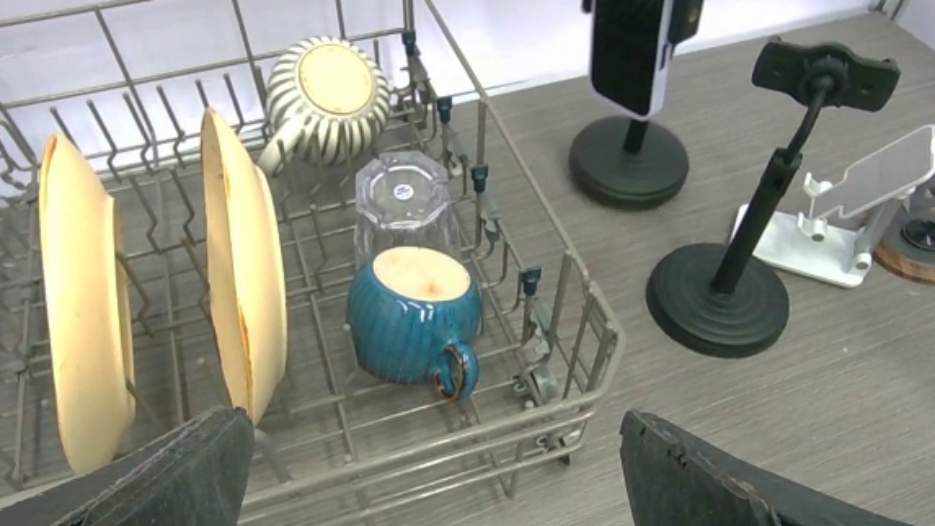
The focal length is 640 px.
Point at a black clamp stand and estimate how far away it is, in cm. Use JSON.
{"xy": [718, 301], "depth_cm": 50.8}
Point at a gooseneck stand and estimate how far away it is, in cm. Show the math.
Location: (629, 165)
Edge pixels: (570, 152), (686, 175)
Apparent size = sqrt((686 - 570)^2 + (175 - 152)^2) = 118 px
Real size: about 11.0 cm
Distance from the camera = focal length * real size / apparent size = 640 * 11.0 / 118 = 59.7 cm
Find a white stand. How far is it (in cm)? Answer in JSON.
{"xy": [802, 244], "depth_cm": 55.2}
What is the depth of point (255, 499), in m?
0.281
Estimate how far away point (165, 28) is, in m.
0.561
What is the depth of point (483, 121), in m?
0.441
